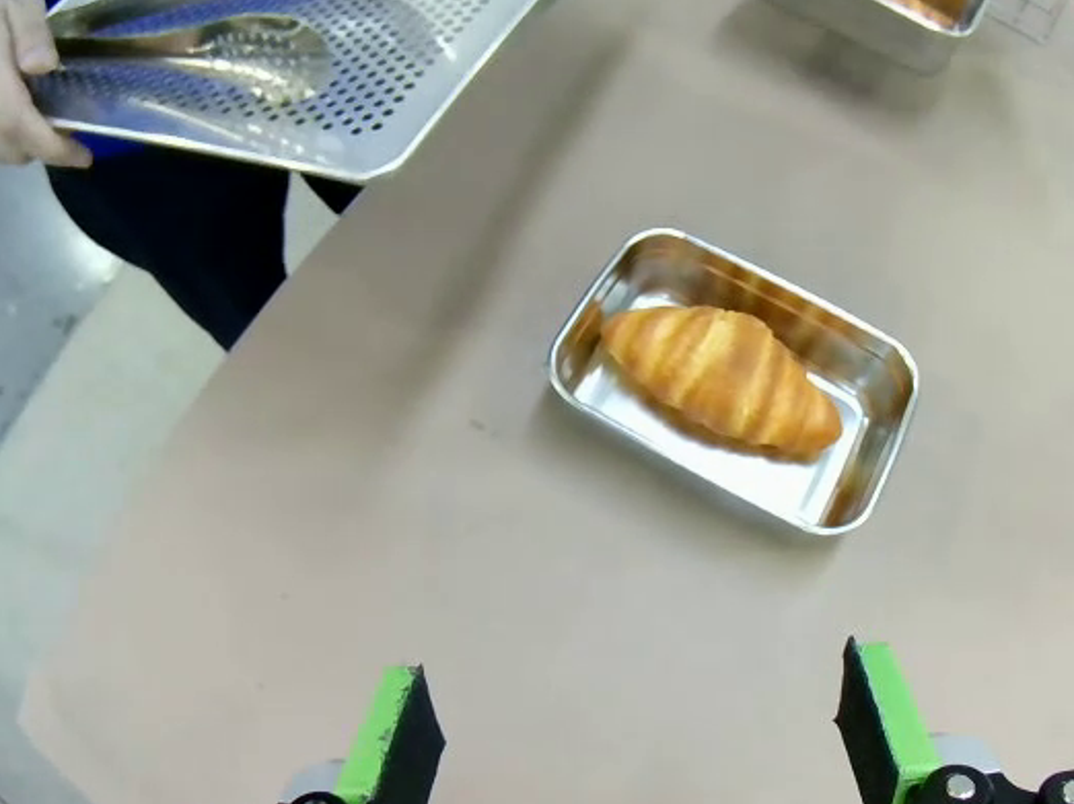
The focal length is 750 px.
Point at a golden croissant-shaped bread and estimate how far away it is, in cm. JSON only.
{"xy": [710, 362], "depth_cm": 40.3}
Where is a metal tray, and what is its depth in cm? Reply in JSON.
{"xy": [861, 367], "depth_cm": 41.8}
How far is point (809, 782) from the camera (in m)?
0.36
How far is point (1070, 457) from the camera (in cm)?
44.6
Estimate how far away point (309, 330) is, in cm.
44.0
